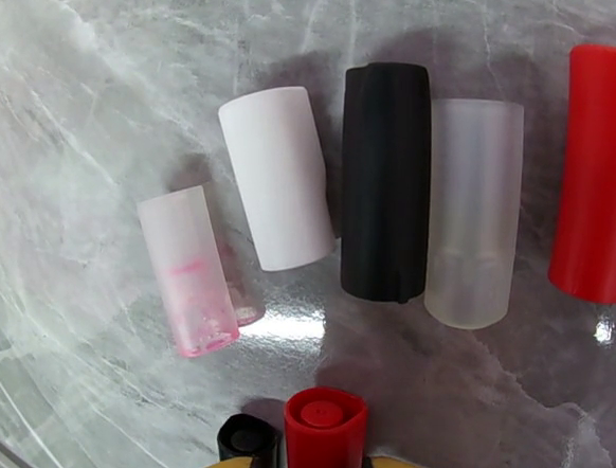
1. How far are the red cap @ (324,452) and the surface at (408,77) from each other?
2.9 in
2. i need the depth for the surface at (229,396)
4.4 in
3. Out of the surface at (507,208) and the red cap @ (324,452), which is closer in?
The surface at (507,208)
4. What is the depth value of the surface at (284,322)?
3.9 in
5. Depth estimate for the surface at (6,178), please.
5.4 in
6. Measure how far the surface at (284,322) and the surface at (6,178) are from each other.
4.8 in
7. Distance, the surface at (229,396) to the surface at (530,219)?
3.4 in
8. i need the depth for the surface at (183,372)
4.6 in
